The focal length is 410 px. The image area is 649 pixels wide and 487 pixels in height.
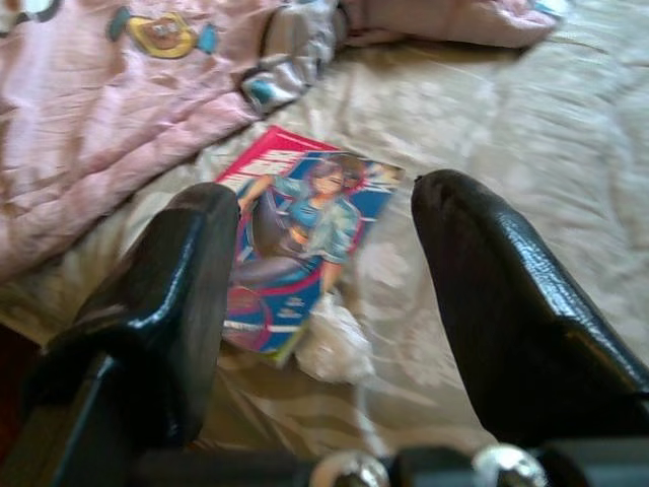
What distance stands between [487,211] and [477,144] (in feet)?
1.282

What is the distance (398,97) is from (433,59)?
0.344ft

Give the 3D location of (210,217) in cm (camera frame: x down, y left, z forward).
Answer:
(-0.4, 2.0, 7.3)

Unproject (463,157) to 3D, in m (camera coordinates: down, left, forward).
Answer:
(-0.083, -0.146, 0.411)

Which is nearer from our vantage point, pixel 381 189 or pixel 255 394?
pixel 255 394

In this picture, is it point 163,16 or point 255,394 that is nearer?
point 255,394

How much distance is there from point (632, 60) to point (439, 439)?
580 millimetres

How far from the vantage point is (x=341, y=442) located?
26.5 cm

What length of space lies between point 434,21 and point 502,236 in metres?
0.538

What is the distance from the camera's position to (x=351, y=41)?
0.519m

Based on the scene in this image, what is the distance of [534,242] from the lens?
6.4 centimetres

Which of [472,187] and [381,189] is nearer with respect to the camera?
[472,187]

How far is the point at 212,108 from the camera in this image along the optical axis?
0.415m

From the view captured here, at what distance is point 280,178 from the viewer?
0.370 meters

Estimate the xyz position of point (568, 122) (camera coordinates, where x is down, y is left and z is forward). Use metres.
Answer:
(-0.132, -0.281, 0.454)

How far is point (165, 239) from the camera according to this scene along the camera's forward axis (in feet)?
0.213

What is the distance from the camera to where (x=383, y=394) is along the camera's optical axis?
267 millimetres

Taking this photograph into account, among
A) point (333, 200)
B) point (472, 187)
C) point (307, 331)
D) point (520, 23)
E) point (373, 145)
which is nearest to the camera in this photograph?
point (472, 187)

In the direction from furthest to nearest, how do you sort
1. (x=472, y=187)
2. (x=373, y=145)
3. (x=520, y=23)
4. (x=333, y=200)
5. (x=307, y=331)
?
(x=520, y=23)
(x=373, y=145)
(x=333, y=200)
(x=307, y=331)
(x=472, y=187)

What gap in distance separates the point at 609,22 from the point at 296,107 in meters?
0.522

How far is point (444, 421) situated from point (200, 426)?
8.90 inches

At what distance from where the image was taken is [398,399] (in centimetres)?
26.6

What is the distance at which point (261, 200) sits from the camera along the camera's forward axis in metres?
0.352
